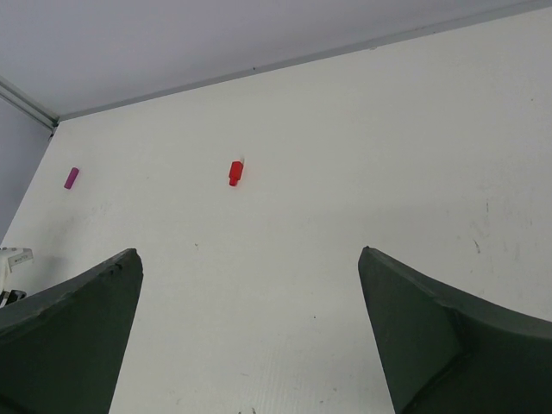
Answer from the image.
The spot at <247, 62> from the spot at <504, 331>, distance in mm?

609 mm

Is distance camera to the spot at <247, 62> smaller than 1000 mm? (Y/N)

Y

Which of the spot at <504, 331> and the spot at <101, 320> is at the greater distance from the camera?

the spot at <101, 320>

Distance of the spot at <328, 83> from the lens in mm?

516 mm

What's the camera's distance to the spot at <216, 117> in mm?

582 mm

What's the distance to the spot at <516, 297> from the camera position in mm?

319 mm

